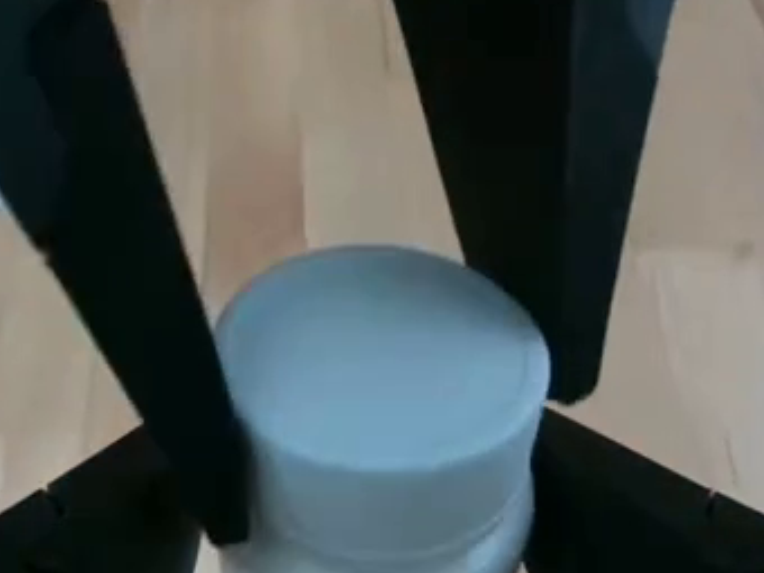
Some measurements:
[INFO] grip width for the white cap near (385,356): 0.030 metres
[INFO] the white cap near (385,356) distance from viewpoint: 0.072 metres
